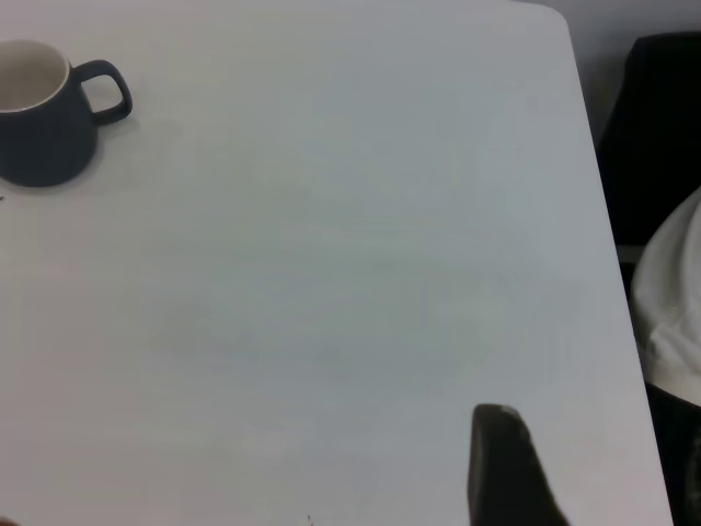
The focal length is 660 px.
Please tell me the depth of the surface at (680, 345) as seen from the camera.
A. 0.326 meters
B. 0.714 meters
B
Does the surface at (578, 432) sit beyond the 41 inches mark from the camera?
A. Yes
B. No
B
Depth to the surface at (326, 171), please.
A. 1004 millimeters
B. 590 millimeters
B
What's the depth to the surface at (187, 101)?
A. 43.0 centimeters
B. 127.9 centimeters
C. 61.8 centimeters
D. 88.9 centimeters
C
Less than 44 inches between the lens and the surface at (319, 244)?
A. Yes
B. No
A
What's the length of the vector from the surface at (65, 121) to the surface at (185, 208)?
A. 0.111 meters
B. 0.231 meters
A
